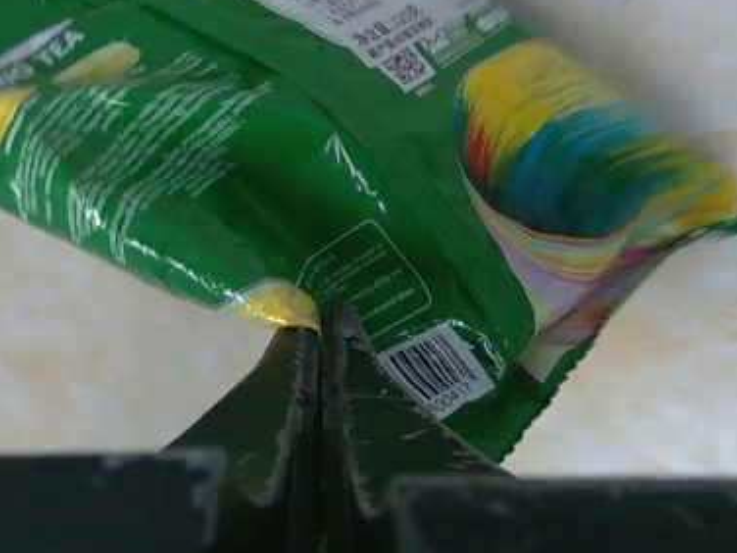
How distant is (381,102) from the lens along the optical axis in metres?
0.153

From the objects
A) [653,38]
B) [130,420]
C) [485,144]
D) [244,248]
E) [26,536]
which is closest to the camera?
[26,536]

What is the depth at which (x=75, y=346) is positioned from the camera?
1.007 ft

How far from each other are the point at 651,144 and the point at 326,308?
83 mm

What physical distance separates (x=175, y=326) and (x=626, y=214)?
17.3 cm

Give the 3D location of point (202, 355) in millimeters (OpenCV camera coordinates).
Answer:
(-60, 28, 276)

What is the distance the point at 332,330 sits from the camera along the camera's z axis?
13.0cm

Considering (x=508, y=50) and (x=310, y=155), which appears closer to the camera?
(x=310, y=155)

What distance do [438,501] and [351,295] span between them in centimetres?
11.0

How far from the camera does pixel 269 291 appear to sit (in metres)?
0.131

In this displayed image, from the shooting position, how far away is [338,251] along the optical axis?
14.4 centimetres

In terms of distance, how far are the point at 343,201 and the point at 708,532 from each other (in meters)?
0.115

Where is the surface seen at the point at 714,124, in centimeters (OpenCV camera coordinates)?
(8.1, -3.6, 18.2)

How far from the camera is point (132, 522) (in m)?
0.032

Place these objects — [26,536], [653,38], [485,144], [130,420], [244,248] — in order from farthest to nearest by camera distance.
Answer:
[130,420] > [653,38] > [485,144] > [244,248] > [26,536]

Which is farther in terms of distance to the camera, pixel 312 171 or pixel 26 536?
pixel 312 171

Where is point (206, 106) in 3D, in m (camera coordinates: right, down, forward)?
(-0.031, -0.033, 0.144)

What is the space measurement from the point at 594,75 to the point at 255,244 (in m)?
0.104

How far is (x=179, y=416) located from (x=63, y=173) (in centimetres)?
17.2

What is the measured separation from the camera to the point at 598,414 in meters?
0.215

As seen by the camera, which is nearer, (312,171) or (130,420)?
(312,171)

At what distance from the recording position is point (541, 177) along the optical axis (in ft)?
0.522

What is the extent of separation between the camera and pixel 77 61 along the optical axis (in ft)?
0.499
